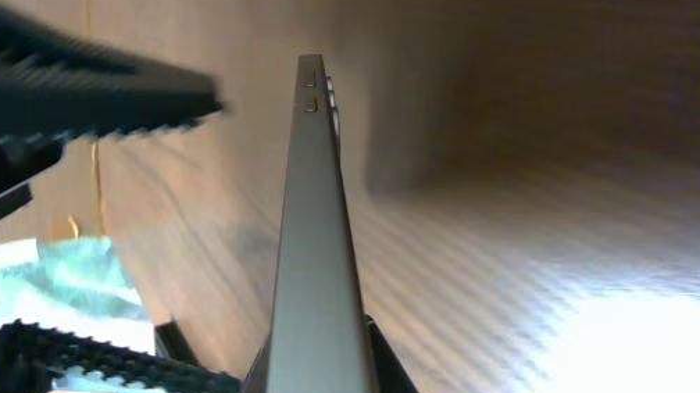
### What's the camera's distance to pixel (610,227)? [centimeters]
13

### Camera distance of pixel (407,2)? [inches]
7

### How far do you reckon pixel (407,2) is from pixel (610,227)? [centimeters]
10

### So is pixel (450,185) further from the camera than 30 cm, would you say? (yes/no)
No.

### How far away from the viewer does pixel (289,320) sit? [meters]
0.07

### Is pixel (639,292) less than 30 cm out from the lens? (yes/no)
Yes.

